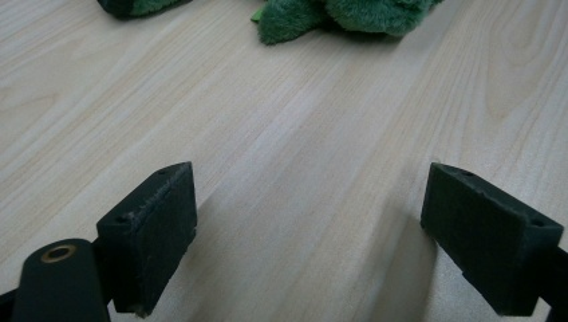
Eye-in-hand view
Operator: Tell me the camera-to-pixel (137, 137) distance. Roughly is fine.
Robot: The z-distance from the camera to pixel (137, 137) is 120 millimeters.
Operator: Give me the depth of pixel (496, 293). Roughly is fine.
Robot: Seen from the camera, pixel (496, 293) lies at a depth of 64 millimeters.
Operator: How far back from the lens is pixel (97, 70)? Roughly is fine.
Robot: Pixel (97, 70) lies at roughly 138 millimeters from the camera.
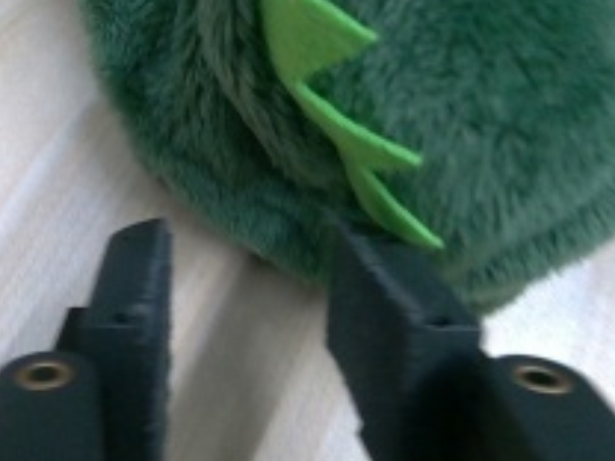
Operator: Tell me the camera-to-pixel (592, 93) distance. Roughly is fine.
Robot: The z-distance from the camera to pixel (592, 93) is 109 millimeters.
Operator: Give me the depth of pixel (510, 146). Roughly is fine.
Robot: Seen from the camera, pixel (510, 146) lies at a depth of 110 millimeters.
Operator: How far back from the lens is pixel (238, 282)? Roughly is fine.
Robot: Pixel (238, 282) lies at roughly 137 millimeters from the camera.
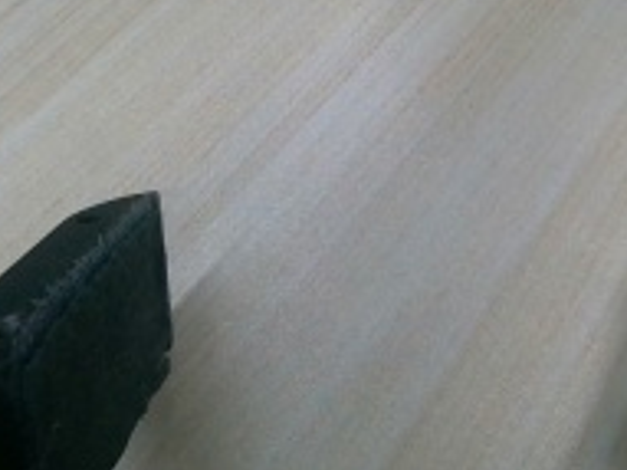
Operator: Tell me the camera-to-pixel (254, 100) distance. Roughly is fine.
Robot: The z-distance from the camera to pixel (254, 100) is 124 millimeters.
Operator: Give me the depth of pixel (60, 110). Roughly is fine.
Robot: Seen from the camera, pixel (60, 110) lies at a depth of 126 millimeters.
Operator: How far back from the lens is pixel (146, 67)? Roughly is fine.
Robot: Pixel (146, 67) lies at roughly 128 millimeters from the camera.
